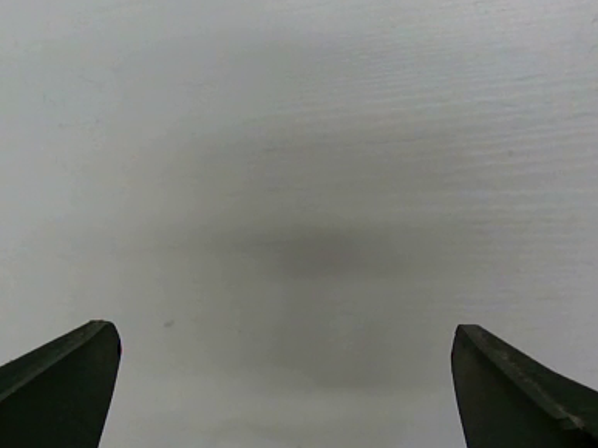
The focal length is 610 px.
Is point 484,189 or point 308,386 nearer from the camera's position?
point 484,189

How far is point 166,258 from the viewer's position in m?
0.31

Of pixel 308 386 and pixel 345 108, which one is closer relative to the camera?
pixel 345 108

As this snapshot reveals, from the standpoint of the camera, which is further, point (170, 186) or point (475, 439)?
point (170, 186)

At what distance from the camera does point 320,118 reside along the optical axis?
0.27 m

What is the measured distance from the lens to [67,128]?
287 mm

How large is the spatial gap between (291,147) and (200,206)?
0.175ft

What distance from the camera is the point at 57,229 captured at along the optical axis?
1.010ft

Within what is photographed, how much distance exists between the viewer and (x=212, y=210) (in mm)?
293

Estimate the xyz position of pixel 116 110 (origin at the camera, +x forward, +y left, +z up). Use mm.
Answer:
(280, 83, 51)

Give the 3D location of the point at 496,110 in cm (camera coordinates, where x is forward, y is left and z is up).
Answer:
(25.8, -8.3, 4.8)

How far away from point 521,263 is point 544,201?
31 millimetres

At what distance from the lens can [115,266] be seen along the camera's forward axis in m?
0.31

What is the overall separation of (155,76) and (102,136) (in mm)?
40

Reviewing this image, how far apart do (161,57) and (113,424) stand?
8.45 inches

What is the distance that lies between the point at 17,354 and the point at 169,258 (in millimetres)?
118

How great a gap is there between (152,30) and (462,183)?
0.15m

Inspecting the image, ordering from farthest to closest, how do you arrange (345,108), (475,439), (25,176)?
(25,176)
(345,108)
(475,439)

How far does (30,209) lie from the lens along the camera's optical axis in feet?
1.00

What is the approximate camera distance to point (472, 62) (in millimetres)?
252

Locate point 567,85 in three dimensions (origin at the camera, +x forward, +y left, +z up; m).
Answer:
(0.251, -0.110, 0.056)

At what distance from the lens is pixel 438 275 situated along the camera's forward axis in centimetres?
29.0

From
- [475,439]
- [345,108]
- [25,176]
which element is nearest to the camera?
[475,439]
